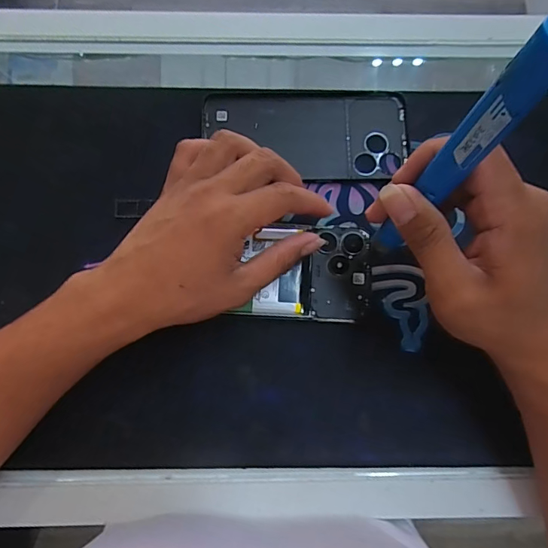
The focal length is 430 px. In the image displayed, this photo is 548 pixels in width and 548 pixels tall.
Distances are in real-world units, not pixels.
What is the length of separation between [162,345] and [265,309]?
0.078 meters

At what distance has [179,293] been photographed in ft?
0.861

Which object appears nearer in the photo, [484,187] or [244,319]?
[484,187]

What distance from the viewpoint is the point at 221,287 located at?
0.270 metres

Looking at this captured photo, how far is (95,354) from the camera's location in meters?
0.272

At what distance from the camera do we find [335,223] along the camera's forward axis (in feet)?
1.111

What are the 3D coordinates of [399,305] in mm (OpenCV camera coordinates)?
(95, 24, 331)

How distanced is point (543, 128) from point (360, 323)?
0.223 metres

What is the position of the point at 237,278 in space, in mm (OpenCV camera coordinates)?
(-23, 3, 273)

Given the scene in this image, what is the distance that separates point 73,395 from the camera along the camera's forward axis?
29.6 cm

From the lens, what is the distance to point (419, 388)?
32.0cm

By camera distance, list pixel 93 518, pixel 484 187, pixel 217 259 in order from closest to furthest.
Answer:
pixel 484 187 → pixel 217 259 → pixel 93 518

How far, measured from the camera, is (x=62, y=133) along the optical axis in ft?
1.151

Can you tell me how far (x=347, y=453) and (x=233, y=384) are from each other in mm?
96

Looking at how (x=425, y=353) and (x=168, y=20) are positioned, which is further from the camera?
(x=168, y=20)

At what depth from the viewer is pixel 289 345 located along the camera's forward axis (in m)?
0.319

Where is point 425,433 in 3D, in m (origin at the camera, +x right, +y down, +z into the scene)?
(0.110, 0.116, 0.314)

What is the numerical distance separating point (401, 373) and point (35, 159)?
330 mm

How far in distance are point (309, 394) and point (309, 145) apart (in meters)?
0.196

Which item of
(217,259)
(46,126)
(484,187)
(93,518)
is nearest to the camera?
(484,187)

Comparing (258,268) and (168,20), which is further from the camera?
(168,20)

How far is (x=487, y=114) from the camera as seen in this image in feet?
0.585

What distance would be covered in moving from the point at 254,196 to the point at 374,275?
118 millimetres
